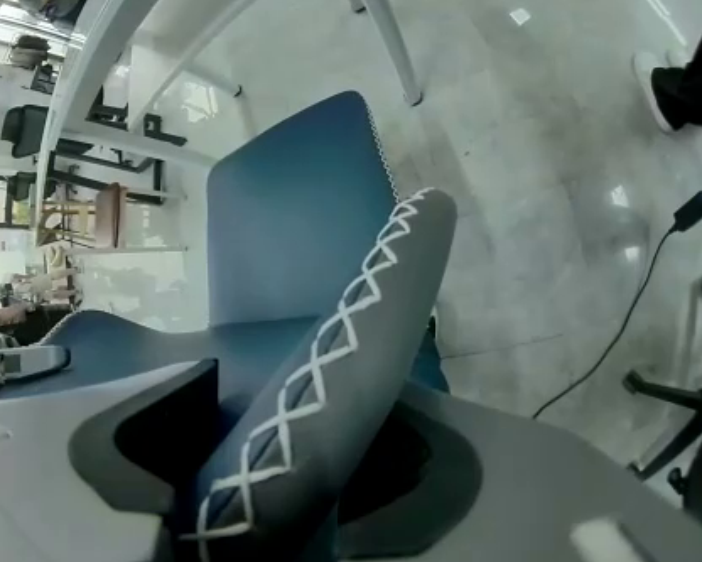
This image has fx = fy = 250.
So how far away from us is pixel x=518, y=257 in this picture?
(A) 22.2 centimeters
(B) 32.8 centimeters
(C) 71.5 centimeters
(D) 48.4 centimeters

(C)

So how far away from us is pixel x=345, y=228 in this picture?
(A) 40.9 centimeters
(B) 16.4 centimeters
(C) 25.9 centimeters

(A)

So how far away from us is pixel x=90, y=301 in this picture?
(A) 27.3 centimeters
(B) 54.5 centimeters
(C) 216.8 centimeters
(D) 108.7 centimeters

(C)

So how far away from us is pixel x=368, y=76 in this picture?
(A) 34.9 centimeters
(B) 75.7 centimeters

(B)

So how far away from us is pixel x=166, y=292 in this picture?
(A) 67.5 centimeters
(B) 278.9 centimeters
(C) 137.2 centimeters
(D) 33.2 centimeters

(C)

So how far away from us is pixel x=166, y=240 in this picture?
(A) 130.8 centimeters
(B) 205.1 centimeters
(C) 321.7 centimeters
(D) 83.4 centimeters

(A)

